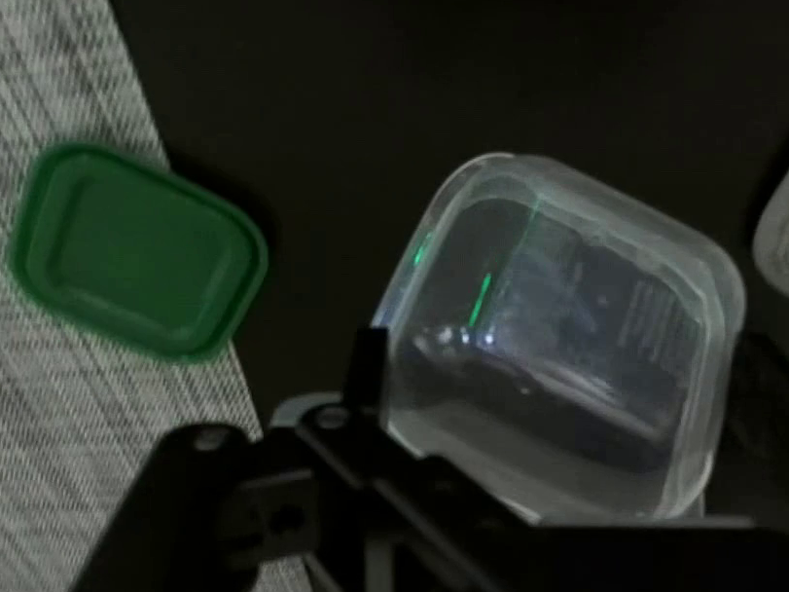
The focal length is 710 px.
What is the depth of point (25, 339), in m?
0.320
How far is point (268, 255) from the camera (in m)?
0.278
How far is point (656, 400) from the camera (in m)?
0.170
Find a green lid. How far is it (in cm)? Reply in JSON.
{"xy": [135, 252], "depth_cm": 28.3}
